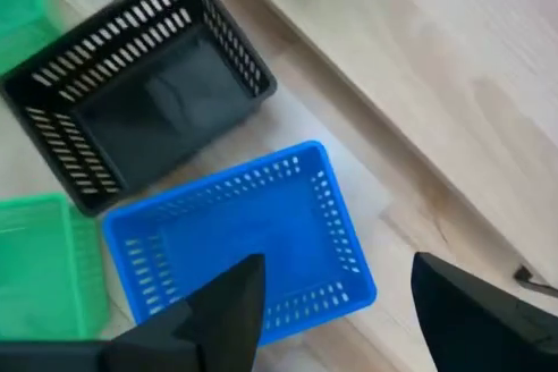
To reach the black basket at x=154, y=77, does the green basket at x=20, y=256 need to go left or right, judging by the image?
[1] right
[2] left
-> [1]
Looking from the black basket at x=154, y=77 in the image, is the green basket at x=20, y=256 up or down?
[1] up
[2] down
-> [2]
